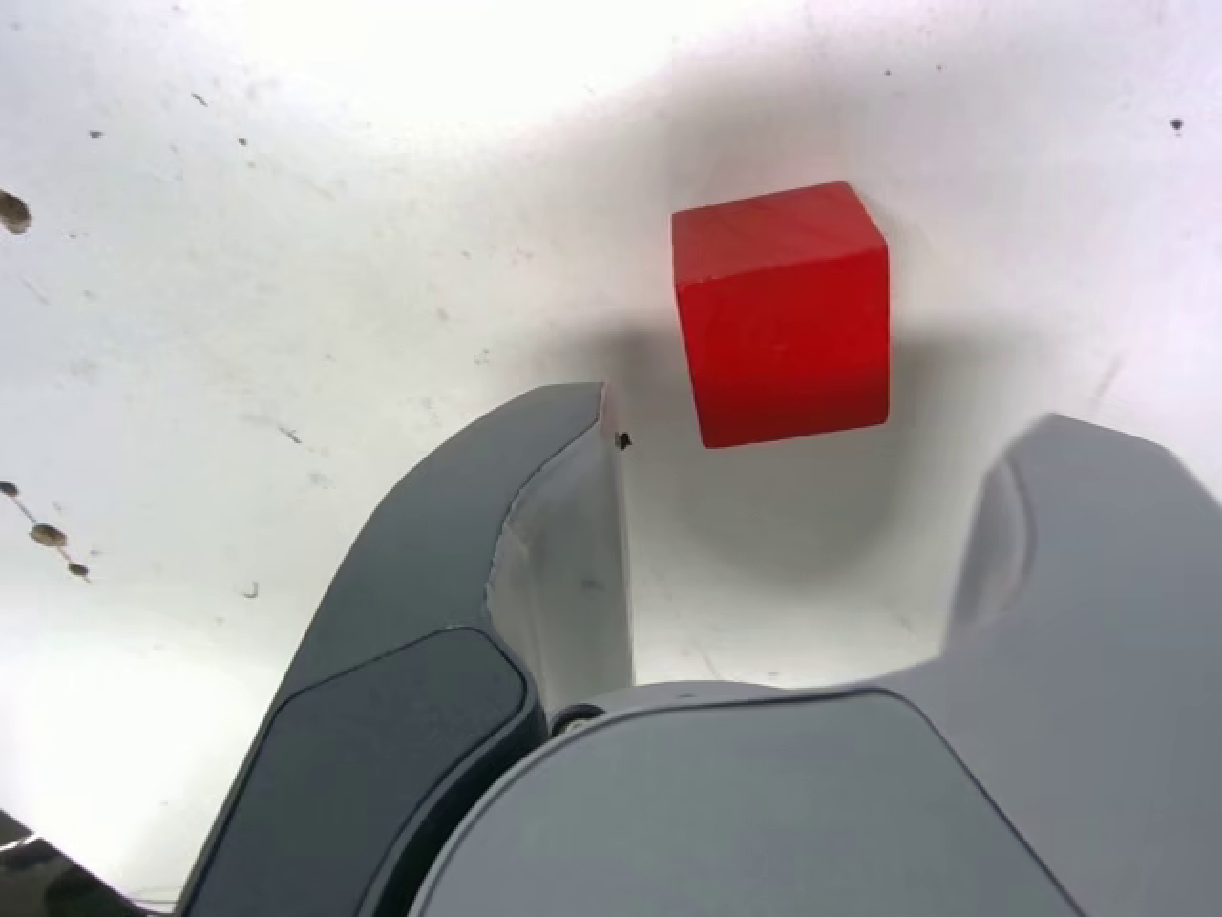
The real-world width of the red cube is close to 3.8 centimetres.
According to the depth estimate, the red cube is 14.0 centimetres from the camera.
